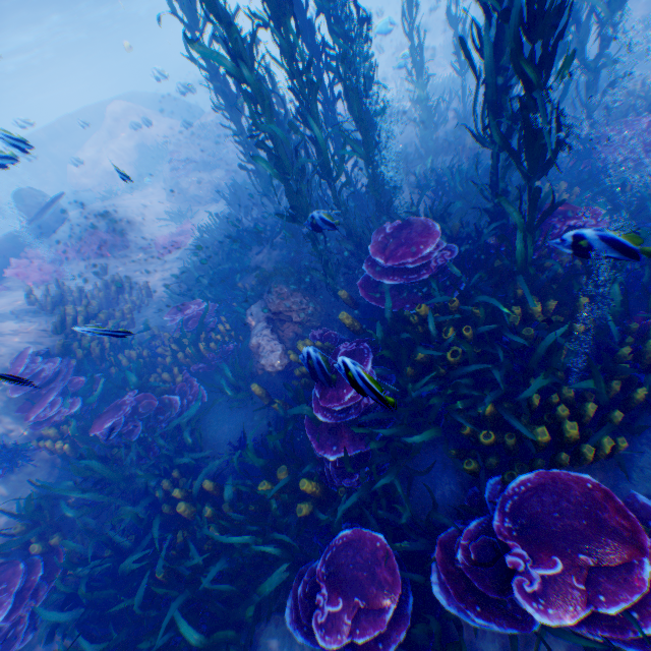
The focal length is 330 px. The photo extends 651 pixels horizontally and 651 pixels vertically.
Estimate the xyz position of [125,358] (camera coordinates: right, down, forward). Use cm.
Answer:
(-457, 76, 745)

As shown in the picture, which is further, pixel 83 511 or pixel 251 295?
pixel 251 295

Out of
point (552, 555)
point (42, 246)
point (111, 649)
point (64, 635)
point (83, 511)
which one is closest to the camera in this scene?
point (552, 555)

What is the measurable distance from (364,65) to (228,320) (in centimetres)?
602

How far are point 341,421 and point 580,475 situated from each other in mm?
2735

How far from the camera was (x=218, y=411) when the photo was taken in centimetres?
661

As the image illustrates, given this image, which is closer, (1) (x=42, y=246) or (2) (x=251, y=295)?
(2) (x=251, y=295)

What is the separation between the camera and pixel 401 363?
445 cm

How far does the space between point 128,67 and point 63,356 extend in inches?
3561

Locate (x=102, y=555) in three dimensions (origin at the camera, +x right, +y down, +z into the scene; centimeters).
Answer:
(-343, 354, 500)

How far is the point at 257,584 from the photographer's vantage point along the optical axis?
4062 mm

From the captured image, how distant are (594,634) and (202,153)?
74.7ft

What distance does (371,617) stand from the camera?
3045 millimetres

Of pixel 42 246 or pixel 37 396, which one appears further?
pixel 42 246

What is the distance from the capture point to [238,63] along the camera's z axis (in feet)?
13.9

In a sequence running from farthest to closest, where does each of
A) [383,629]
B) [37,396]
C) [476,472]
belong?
1. [37,396]
2. [476,472]
3. [383,629]

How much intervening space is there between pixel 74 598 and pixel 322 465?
148 inches

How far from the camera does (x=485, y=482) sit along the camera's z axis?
3523 millimetres

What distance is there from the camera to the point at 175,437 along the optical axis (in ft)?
20.1

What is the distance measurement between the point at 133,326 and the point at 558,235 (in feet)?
32.7

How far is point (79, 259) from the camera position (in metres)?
13.3

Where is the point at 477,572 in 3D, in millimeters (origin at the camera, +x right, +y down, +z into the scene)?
(1308, 2121, 2799)

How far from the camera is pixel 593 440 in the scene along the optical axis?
3061mm
